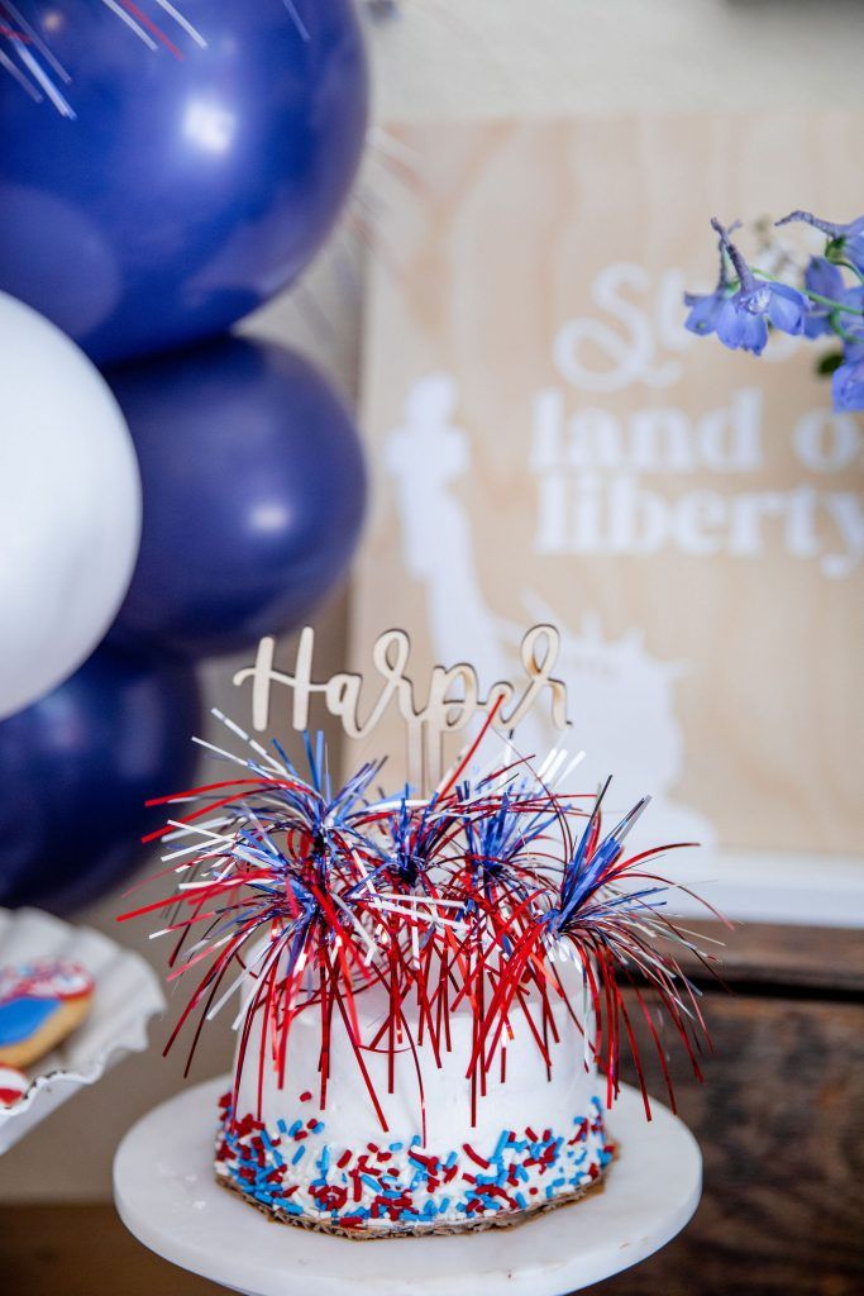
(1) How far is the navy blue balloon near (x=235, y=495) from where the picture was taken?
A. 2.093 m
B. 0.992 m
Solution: B.
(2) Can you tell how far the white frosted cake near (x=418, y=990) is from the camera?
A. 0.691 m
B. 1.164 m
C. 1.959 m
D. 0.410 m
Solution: A.
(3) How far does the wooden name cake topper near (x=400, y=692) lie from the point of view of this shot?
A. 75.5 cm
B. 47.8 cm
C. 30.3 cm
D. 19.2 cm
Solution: A.
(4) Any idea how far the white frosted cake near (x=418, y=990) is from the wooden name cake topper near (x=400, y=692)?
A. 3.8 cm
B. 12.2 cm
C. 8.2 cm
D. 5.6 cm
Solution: B.
